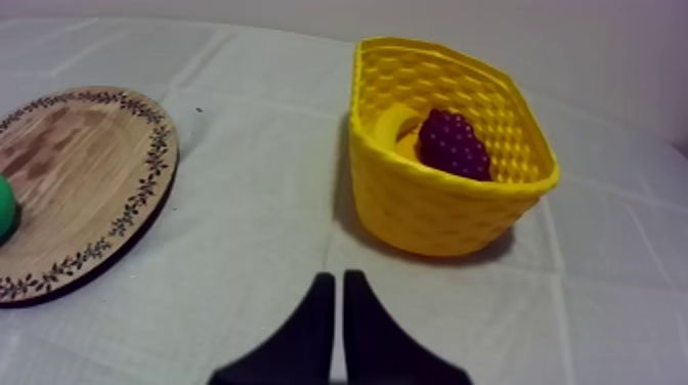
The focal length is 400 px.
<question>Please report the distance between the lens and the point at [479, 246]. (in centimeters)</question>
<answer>around 32.9 cm</answer>
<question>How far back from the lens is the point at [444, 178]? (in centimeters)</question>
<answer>around 25.4 cm</answer>
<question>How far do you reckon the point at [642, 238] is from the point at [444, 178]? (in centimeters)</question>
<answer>around 35.6 cm</answer>
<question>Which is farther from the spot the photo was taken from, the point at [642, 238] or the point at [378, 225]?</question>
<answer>the point at [642, 238]</answer>
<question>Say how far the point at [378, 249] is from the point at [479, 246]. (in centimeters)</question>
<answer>around 8.8 cm</answer>
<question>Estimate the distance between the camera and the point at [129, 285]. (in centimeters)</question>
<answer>around 26.6 cm</answer>
